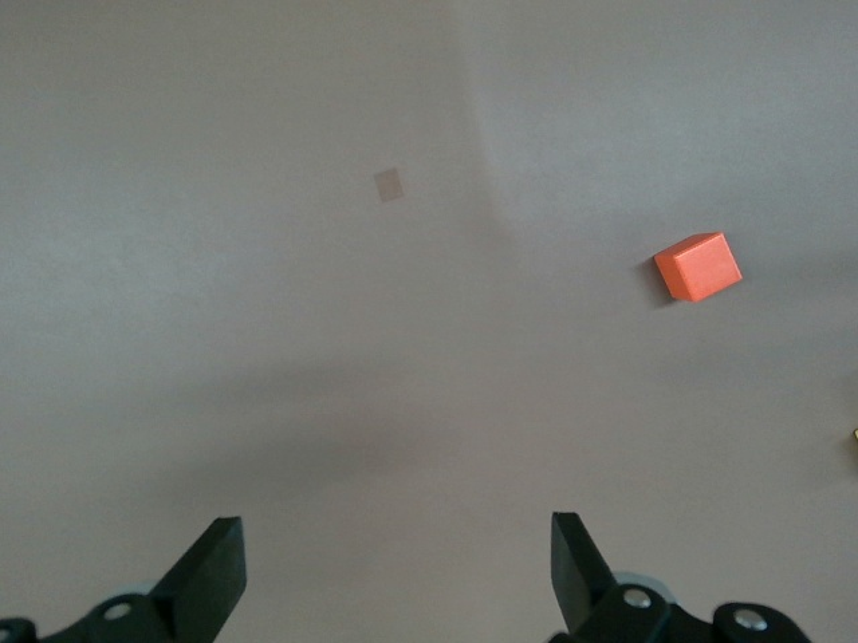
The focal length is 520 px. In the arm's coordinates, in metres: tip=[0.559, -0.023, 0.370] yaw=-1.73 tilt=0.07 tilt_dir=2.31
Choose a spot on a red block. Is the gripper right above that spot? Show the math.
Red block: at (699, 267)
Spot straight below the gripper: (438, 337)
Gap right in the picture ~ 0.240 m
Gap up in the picture ~ 0.068 m
Picture right, in the arm's axes = (cos(yaw), sin(yaw)) = (cos(-1.73), sin(-1.73)) = (-0.159, -0.987)
Picture up, in the arm's axes = (-sin(yaw), cos(yaw)) = (0.987, -0.159)
Move = gap right * picture right + gap up * picture up = 0.240 * (-0.159, -0.987) + 0.068 * (0.987, -0.159) = (0.029, -0.248) m
Target = tip + move = (0.559, -0.023) + (0.029, -0.248) = (0.588, -0.271) m
Distance to move = sqrt(0.029**2 + (-0.248)**2) = 0.250 m
Lined up (within 0.02 m)? 0.250 >= 0.02, so no
